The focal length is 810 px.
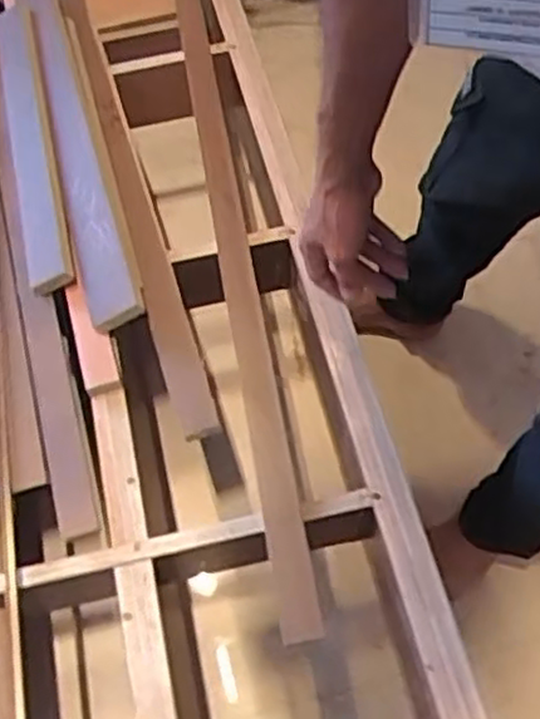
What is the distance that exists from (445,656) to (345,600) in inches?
13.83

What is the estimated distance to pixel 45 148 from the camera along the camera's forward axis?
3.516ft

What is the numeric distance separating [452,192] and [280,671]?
66.6 centimetres

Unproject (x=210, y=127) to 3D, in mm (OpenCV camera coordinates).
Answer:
(-82, -318, 1098)

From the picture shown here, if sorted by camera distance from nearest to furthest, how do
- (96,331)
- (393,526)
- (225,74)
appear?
(393,526) → (96,331) → (225,74)

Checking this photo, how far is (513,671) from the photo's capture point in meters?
1.091

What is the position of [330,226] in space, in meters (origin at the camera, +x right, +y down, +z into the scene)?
(0.054, -0.117, 0.714)

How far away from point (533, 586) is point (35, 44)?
1.044 meters

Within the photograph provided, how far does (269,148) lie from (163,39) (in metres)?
0.269

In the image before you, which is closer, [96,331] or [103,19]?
[96,331]

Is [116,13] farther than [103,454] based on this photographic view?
Yes

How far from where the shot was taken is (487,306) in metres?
1.346

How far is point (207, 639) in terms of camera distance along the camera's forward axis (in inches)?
43.54

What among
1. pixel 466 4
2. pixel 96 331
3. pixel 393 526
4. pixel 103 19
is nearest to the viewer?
pixel 466 4

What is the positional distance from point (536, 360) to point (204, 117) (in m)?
0.647

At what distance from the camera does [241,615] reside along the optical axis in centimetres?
112.6

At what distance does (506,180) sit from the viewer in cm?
73.8

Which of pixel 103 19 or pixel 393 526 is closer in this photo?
pixel 393 526

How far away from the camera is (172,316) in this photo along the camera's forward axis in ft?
3.248

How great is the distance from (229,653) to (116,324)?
1.541 ft

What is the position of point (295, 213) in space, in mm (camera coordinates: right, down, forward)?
(34, -192, 1067)

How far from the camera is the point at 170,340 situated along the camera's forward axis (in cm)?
97.3

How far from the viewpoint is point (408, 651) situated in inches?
32.84
